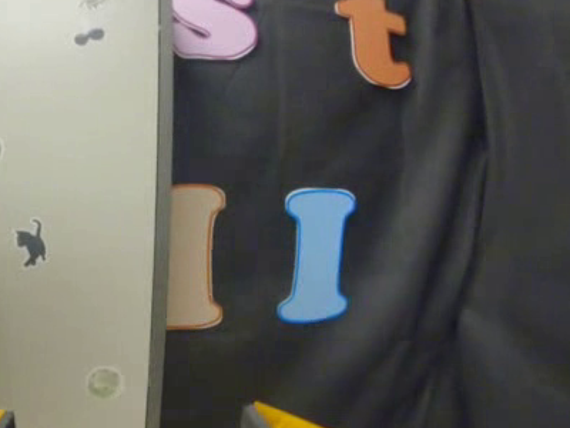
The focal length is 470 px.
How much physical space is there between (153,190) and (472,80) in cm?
100.2

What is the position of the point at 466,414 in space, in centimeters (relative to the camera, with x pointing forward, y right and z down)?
(104.2, 52.7, 56.1)

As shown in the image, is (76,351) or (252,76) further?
(252,76)

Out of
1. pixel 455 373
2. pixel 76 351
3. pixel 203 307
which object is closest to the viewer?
pixel 76 351

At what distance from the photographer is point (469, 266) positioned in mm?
1127

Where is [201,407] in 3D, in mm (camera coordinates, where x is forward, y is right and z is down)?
(921, -157, 484)

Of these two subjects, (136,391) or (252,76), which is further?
(252,76)

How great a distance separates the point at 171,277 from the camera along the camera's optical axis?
883 mm

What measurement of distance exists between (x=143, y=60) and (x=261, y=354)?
0.736m

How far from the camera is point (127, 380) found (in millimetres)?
471

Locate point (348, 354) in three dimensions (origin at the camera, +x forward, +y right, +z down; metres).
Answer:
(1.028, 0.167, 0.362)

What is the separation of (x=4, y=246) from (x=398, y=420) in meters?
1.090

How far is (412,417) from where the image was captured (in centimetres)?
111.3

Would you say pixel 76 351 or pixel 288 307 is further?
pixel 288 307

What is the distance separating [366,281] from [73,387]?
0.732m

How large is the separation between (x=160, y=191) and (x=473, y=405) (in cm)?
101.4

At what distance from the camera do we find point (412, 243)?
1052mm

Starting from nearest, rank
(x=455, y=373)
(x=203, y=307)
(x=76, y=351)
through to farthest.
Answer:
(x=76, y=351)
(x=203, y=307)
(x=455, y=373)

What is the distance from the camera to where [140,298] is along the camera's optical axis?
47.7cm

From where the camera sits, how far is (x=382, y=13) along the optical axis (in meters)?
1.053

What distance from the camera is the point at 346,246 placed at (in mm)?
1016

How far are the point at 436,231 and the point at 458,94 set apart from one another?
0.397 meters

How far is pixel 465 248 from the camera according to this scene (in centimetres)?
112.1
